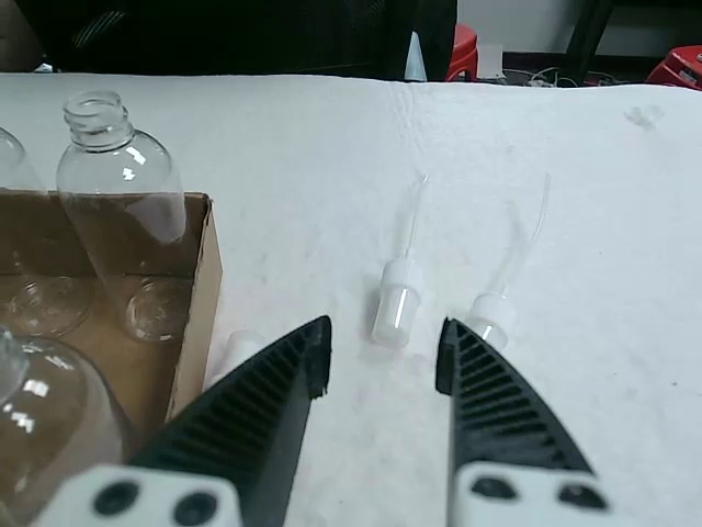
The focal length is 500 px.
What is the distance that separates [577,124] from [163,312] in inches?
14.02

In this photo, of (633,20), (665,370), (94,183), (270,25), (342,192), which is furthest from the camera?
(633,20)

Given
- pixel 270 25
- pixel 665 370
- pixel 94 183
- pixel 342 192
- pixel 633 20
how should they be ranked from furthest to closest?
1. pixel 633 20
2. pixel 270 25
3. pixel 342 192
4. pixel 665 370
5. pixel 94 183

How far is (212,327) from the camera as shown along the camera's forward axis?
0.825 ft

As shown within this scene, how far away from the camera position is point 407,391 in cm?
23.4

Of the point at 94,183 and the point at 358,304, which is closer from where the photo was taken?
the point at 94,183

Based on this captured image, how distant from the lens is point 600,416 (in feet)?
0.751

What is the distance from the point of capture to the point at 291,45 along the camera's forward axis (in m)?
0.544

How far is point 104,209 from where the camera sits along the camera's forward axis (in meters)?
0.179

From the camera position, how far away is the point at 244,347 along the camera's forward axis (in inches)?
9.40

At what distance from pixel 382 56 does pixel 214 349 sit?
44.1 centimetres

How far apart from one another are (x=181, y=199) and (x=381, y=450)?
0.440 feet

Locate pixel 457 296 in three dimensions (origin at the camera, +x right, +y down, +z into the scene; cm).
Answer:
(6.3, 2.3, 27.7)

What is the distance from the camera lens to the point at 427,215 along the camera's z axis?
324 millimetres

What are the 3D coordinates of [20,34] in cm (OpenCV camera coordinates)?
(-34.1, -23.2, 52.2)

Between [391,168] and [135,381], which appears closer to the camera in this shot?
[135,381]

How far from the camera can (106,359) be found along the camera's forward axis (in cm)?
24.4

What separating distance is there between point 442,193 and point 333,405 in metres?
0.173

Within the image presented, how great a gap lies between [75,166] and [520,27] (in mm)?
1610

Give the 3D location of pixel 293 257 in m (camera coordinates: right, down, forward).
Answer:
(-0.030, 0.001, 0.292)

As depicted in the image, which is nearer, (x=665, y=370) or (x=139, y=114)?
(x=665, y=370)

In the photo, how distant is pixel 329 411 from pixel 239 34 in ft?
1.441

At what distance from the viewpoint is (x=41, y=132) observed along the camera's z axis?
386 mm
